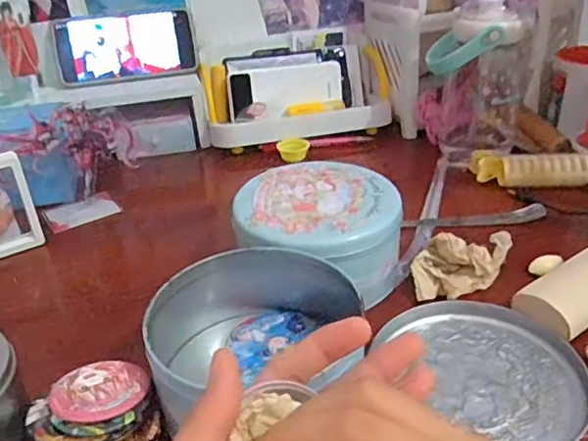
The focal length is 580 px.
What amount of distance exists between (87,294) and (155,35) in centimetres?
32.2

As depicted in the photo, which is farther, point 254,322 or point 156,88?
point 156,88

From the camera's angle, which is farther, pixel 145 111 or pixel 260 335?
pixel 145 111

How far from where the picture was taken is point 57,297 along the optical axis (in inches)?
23.06

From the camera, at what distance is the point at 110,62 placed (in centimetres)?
70.2

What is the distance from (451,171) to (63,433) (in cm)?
46.3

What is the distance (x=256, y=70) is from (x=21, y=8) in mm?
275

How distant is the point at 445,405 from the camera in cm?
36.5

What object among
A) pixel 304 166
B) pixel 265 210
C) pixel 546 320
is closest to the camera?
pixel 546 320

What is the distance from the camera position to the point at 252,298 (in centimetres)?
42.5

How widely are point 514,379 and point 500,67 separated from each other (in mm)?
350

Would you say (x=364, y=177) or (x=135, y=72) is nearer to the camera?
(x=364, y=177)

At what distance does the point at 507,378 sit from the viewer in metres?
0.380

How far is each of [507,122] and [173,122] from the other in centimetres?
38.2

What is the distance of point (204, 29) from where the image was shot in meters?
0.734

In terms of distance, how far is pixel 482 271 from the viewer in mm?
454

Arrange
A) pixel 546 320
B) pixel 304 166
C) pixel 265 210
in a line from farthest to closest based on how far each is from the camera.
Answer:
pixel 304 166 > pixel 265 210 > pixel 546 320

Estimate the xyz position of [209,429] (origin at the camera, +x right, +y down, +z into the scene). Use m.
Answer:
(-0.028, 0.070, 0.194)

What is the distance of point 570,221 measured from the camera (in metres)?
0.531

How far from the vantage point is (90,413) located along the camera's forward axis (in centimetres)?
31.6

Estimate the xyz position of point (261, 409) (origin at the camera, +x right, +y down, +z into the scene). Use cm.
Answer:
(-1.1, 6.6, 20.3)

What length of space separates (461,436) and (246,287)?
249mm

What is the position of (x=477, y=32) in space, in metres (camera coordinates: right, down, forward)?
(0.183, -0.187, 0.579)
